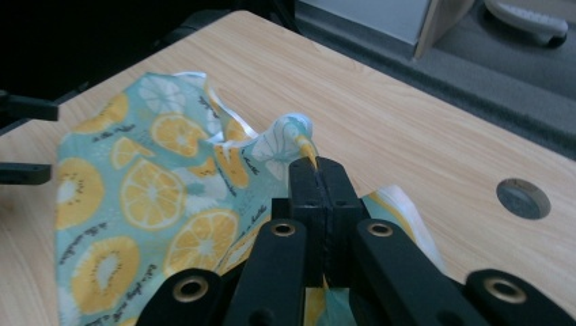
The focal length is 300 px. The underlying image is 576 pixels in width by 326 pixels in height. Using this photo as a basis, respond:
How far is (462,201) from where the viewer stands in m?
0.31

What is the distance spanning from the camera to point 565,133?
109.0 centimetres

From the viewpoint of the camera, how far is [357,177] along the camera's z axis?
0.33 metres

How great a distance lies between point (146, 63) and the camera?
490 mm

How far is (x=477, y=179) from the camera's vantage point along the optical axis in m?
0.32

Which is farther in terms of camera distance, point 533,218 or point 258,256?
point 533,218

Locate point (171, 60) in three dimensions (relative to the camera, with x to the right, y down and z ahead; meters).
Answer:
(-0.192, -0.170, 0.490)

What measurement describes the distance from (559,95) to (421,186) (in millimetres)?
1333

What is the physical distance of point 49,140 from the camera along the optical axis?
15.67 inches

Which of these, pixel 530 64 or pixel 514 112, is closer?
pixel 514 112

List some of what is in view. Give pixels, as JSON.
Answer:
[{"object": "cloth", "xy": [169, 197]}]

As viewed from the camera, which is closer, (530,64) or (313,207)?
(313,207)

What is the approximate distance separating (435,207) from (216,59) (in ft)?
1.28

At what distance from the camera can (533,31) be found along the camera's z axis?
4.493ft

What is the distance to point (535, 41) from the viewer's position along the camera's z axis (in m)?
1.41

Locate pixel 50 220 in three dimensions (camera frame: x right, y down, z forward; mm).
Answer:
(-262, 64, 325)

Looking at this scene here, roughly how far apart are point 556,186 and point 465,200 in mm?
99

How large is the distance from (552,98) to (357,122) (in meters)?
1.29
